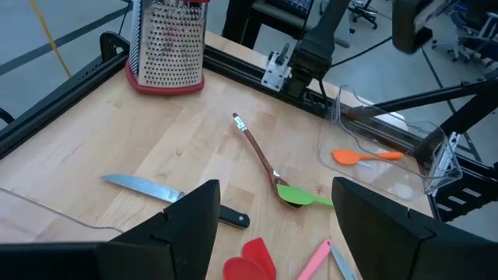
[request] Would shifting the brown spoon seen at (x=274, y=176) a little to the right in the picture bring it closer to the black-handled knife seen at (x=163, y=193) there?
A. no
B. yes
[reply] A
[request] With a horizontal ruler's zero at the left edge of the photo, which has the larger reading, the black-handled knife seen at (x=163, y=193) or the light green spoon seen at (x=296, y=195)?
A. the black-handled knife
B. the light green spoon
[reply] B
